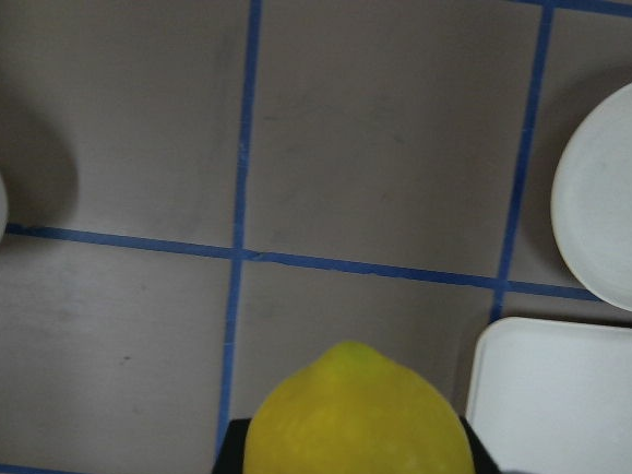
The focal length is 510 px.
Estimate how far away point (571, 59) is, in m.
0.420
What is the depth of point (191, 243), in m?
0.451
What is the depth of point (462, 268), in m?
0.455
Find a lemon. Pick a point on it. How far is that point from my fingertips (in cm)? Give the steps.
Where the fingertips would meet: at (346, 445), depth ≈ 16.0 cm
Lemon: at (356, 442), depth ≈ 10.4 cm
Ahead = object depth - fingertip depth = 10.4 - 16.0 = -5.6 cm
Right of the fingertips ≈ -0.2 cm
Down from the fingertips ≈ -2.1 cm
Distance = √(ahead² + right² + down²) = √((-5.6)² + (-0.2)² + (-2.1)²) = 6.0 cm
